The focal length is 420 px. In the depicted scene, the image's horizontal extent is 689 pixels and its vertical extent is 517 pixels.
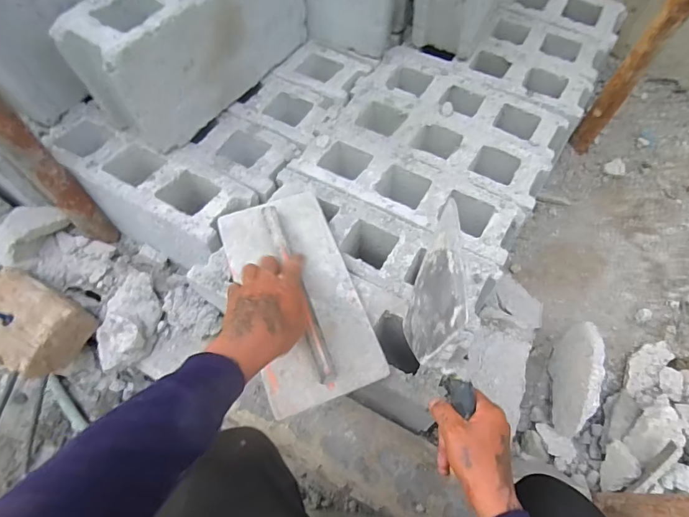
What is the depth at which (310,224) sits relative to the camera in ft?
2.078

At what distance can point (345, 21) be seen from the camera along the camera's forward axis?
2.621ft

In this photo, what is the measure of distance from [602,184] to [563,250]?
0.210m

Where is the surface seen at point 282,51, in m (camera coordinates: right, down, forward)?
(-0.118, -0.407, 0.836)

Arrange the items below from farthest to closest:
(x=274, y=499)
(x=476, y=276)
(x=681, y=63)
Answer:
1. (x=681, y=63)
2. (x=476, y=276)
3. (x=274, y=499)

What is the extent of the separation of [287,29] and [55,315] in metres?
0.629

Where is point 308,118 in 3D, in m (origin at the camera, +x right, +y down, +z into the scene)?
(-0.063, -0.256, 0.774)

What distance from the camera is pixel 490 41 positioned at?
2.761 feet

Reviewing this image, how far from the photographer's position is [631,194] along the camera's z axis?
881mm

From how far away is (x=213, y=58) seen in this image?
2.290 feet

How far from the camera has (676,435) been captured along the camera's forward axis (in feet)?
1.956

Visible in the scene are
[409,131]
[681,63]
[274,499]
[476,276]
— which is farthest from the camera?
[681,63]

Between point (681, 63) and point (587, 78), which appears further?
point (681, 63)

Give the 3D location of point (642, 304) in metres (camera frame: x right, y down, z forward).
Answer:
(0.577, 0.088, 0.761)

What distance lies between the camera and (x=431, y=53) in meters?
0.842

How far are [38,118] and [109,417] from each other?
25.56 inches

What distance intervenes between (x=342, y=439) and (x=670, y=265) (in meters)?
0.741

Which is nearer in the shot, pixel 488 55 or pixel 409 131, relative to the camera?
pixel 409 131

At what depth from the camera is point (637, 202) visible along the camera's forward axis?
0.871 metres

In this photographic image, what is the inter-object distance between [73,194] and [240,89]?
33.0 cm

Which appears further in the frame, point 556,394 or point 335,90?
point 335,90

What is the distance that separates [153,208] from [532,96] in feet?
2.293

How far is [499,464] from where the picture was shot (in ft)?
1.229
